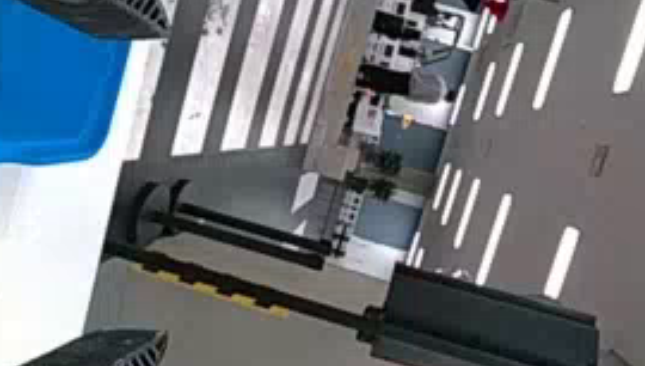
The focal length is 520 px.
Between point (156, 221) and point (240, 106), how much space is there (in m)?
1.096

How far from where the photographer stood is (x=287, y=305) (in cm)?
162.3

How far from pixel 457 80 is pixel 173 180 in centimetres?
931.8

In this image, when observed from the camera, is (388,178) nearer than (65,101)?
No

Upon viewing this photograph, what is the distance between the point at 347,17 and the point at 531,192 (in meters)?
2.928

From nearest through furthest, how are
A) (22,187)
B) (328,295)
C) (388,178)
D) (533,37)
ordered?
(22,187), (328,295), (533,37), (388,178)

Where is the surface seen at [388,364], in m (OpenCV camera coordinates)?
(0.300, 0.821, 2.315)

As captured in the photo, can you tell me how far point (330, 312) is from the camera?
5.262 feet

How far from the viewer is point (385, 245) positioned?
11.559 meters

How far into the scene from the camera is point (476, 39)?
10.332 metres

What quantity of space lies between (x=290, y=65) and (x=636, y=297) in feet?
9.764

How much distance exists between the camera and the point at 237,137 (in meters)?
3.463

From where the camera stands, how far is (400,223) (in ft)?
37.723

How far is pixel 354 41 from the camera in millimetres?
6332

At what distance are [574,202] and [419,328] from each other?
3117mm

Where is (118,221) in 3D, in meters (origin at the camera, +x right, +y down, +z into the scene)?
(-0.852, 0.161, 2.228)

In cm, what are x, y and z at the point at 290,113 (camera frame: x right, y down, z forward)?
(-28.5, -63.4, 476.3)

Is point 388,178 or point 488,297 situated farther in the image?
point 388,178

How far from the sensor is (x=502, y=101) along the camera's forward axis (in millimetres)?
7984

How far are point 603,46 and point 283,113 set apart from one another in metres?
2.928

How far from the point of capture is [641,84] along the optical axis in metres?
3.545

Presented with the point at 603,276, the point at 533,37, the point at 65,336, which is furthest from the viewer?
the point at 533,37

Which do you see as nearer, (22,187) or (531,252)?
(22,187)
